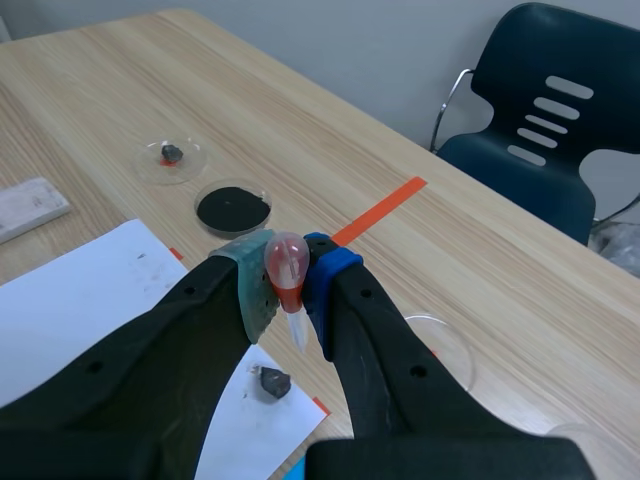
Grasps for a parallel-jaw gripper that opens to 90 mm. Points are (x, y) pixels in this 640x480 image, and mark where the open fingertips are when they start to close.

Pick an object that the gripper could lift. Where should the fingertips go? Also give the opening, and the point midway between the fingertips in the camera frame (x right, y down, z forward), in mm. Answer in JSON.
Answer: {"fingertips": [[158, 159], [185, 156]], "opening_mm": 34, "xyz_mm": [-200, -105, 507]}

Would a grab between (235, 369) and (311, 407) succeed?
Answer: Yes

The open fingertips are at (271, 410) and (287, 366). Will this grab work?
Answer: Yes

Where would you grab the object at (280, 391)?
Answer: [[265, 410], [283, 363]]

